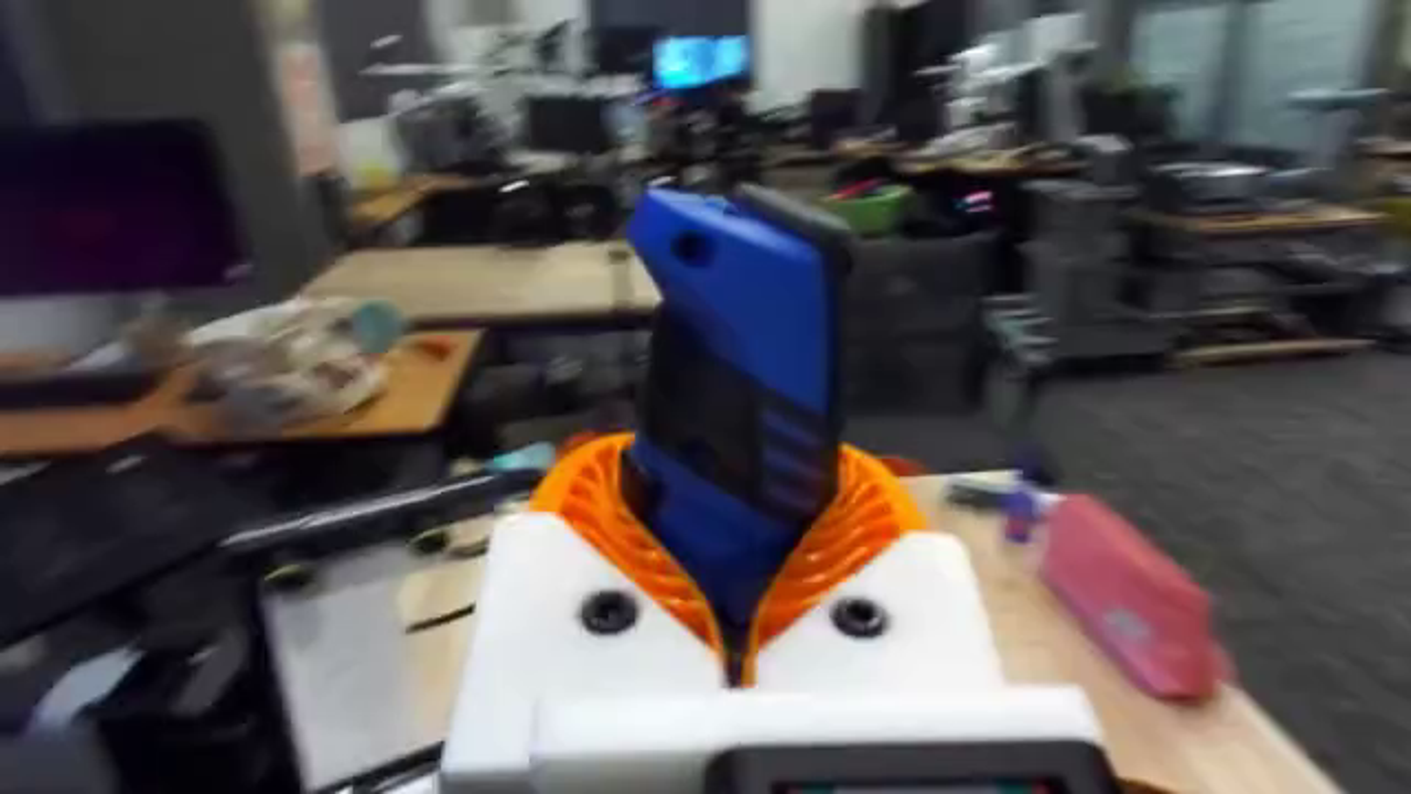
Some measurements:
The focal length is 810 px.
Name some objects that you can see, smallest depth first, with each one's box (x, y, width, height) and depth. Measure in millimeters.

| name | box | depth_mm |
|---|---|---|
| red pencil case | [1041, 494, 187, 205] | 708 |
| wooden table | [0, 331, 483, 126] | 1483 |
| black computer monitor | [0, 121, 249, 177] | 1530 |
| wooden table | [302, 243, 359, 83] | 2236 |
| green bowl | [822, 185, 91, 51] | 2287 |
| wooden table | [1127, 205, 260, 31] | 4096 |
| wooden table | [833, 139, 250, 37] | 4428 |
| black computer monitor | [523, 95, 92, 59] | 4434 |
| black computer monitor | [1012, 64, 40, 82] | 4684 |
| black computer monitor | [591, 26, 70, 51] | 5109 |
| black computer monitor | [653, 35, 99, 55] | 5333 |

